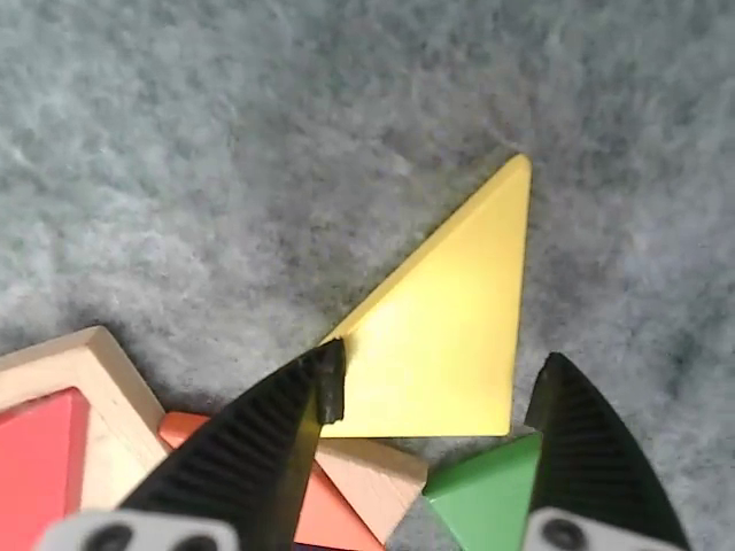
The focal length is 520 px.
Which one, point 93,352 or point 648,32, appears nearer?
point 648,32

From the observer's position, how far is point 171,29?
0.091m

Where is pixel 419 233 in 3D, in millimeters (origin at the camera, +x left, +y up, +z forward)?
(-12, 8, 109)

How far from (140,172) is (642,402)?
0.128 meters

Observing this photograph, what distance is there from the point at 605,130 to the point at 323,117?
0.173ft

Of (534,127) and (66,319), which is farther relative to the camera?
(66,319)

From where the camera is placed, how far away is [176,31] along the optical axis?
0.300ft

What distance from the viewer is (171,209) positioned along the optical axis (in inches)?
4.26

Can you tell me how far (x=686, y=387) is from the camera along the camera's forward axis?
12.7cm

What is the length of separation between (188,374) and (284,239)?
46 millimetres

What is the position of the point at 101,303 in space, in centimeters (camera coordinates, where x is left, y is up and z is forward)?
(6.0, -0.8, 12.0)

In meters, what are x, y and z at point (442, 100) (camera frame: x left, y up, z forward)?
(-0.015, 0.031, 0.096)

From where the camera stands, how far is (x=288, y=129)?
99 mm

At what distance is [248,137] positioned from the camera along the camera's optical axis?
0.329ft

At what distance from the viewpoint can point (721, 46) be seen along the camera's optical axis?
3.52 inches

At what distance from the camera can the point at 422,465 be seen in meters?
0.137

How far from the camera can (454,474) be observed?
142 millimetres

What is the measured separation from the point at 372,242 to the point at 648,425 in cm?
8.8

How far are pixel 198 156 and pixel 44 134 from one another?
1.16 inches

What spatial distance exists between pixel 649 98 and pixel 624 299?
4.4 centimetres

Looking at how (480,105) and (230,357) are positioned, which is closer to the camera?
(480,105)
